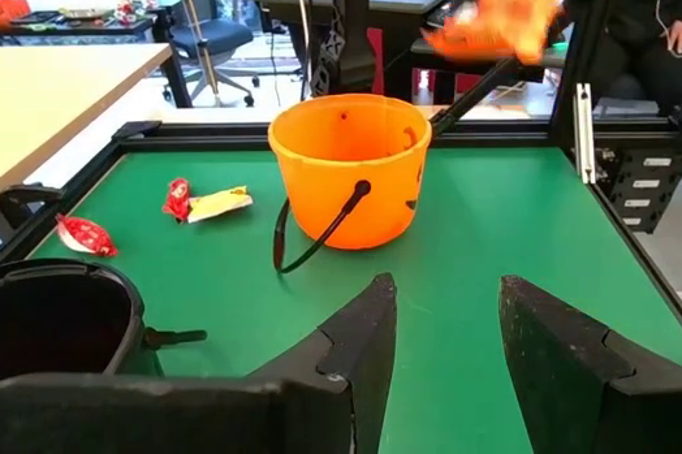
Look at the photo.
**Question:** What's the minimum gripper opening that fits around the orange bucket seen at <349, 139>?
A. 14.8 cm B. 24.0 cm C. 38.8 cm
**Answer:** A

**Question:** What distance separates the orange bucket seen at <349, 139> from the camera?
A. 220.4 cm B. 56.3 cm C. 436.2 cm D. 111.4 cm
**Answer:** B

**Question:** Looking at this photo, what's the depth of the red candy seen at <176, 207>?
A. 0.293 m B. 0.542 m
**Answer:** B

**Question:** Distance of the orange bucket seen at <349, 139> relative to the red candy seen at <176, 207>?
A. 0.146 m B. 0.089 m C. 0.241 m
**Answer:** C

